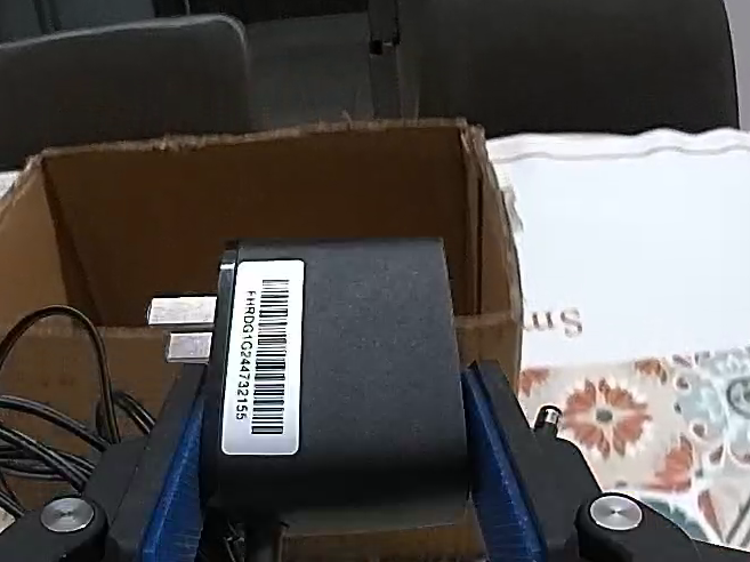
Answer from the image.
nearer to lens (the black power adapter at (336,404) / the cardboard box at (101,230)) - The black power adapter.
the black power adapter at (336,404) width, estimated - 1.5 in.
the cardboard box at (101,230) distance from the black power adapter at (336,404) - 11.9 in.
